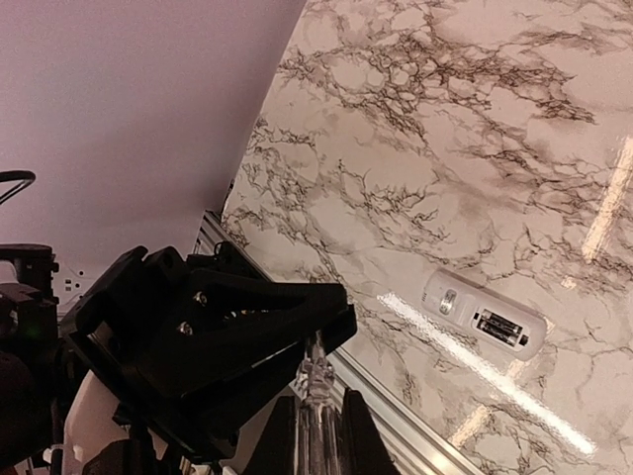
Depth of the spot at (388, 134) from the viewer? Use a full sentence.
The camera sees the spot at (388, 134) at a depth of 42.5 centimetres.
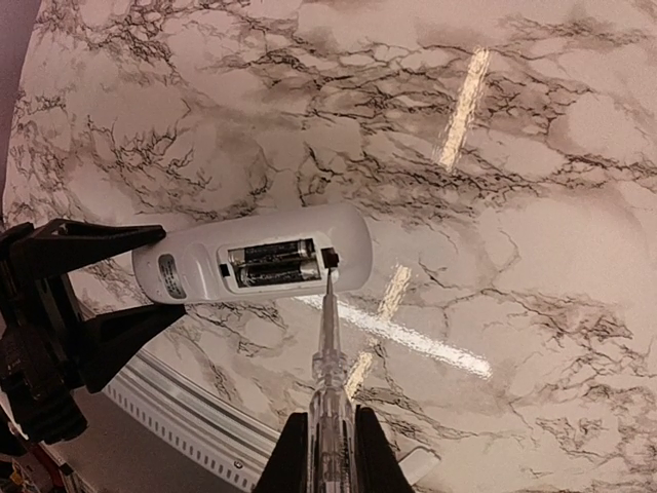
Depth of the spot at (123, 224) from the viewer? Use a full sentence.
The camera sees the spot at (123, 224) at a depth of 32.3 centimetres.
